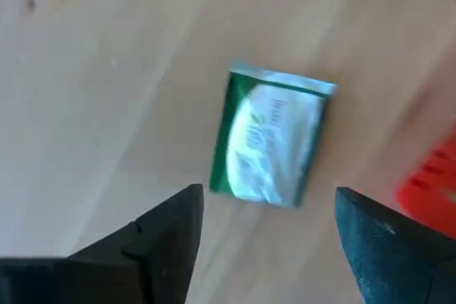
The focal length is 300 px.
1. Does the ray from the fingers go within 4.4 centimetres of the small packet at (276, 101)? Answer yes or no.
Yes
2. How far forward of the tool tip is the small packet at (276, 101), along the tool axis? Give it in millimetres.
It's 25 millimetres.
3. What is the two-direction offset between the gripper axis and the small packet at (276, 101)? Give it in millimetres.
Shift 2 millimetres to the right and 33 millimetres up.
